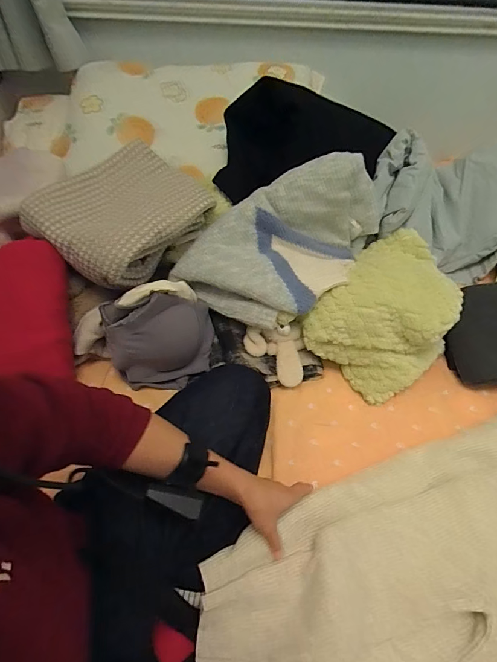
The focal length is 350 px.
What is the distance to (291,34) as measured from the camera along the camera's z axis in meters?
0.977

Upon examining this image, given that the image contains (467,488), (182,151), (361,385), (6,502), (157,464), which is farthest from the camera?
(182,151)

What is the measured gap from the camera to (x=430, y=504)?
537mm

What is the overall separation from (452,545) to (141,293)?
1.984ft

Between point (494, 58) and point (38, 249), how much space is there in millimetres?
1322

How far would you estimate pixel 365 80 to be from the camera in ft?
3.639

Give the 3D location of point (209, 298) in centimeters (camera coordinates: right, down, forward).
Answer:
(-7.7, -6.5, 69.2)

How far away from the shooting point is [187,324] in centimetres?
65.1

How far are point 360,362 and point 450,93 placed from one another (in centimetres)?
102.2

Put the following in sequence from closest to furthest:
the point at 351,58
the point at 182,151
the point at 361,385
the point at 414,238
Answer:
the point at 361,385, the point at 414,238, the point at 182,151, the point at 351,58

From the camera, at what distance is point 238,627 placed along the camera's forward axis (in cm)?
44.4

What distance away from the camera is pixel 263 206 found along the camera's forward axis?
0.707 meters

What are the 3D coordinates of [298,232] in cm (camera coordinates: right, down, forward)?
(10.3, -20.6, 73.5)

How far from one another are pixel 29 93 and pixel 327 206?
0.869 m

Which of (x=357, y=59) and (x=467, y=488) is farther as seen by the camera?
(x=357, y=59)

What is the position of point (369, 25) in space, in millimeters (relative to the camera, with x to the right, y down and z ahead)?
(338, -858, 986)

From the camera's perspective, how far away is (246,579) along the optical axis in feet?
1.527

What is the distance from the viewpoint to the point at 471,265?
34.72 inches

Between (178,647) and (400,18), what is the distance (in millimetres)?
1456

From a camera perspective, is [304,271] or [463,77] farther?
[463,77]

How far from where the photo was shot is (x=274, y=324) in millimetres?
652

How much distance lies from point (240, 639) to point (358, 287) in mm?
558

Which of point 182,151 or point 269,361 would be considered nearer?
point 269,361
